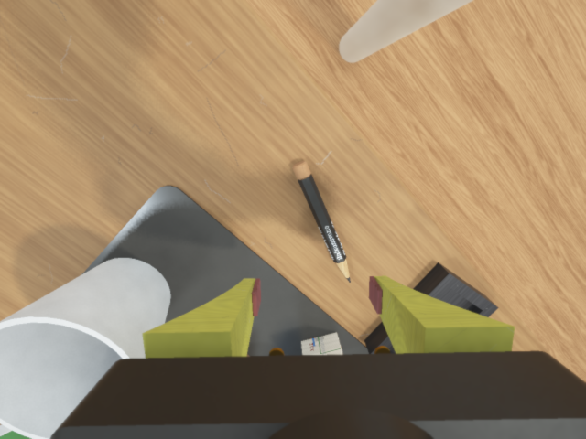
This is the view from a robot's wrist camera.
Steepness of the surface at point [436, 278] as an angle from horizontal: 89 deg
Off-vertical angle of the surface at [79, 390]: 9 deg
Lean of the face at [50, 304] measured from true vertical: 9 deg
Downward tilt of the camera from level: 69 deg
